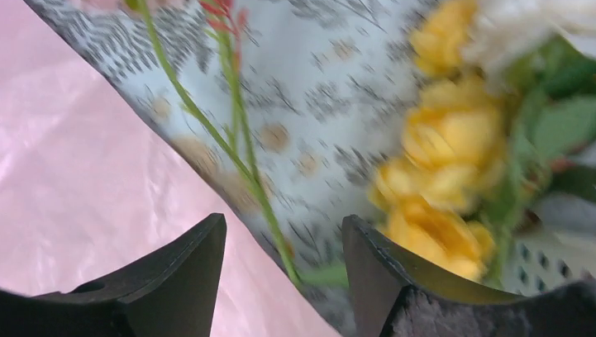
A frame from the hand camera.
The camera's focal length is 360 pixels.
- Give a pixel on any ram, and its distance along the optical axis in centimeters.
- I can't tell, because I don't see any ram.
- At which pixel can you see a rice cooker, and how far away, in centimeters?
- The camera can't see the rice cooker from here.
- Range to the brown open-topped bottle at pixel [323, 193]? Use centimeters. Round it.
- The camera can't see the brown open-topped bottle from here.
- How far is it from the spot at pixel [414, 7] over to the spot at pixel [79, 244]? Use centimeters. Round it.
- 26 centimeters
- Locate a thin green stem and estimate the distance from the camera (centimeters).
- [263, 197], 23 centimeters
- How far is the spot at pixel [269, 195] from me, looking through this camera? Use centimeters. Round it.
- 23 centimeters
